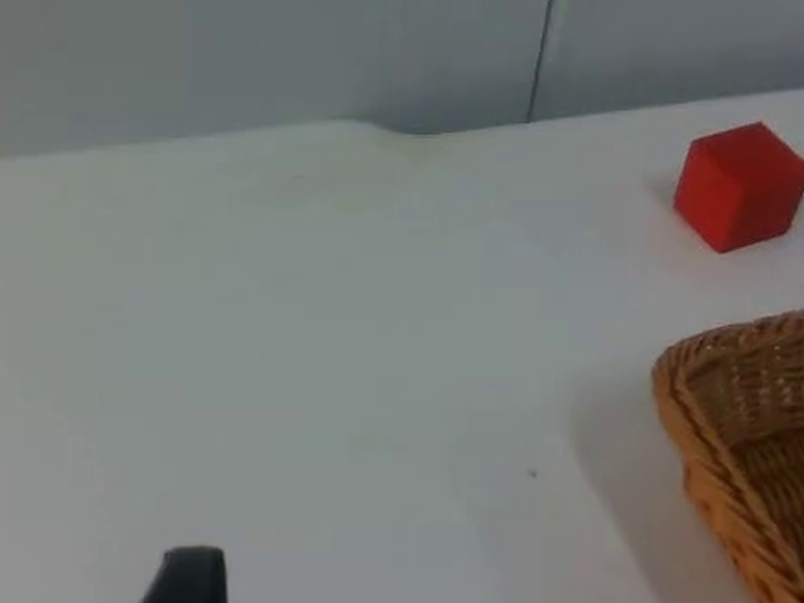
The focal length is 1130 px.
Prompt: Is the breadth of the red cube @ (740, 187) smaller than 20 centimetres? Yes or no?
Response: Yes.

